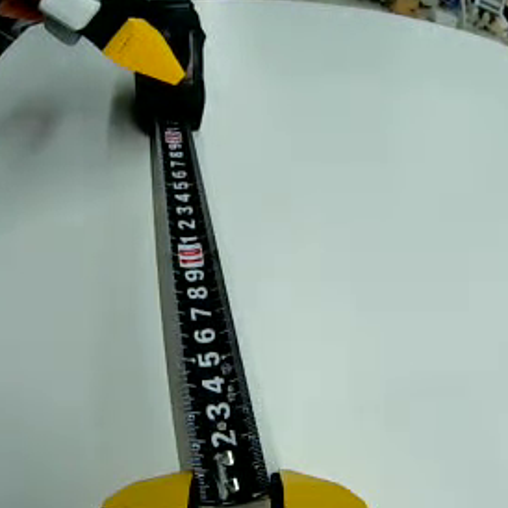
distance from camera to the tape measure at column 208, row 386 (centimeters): 13.6
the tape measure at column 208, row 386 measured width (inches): 1.0
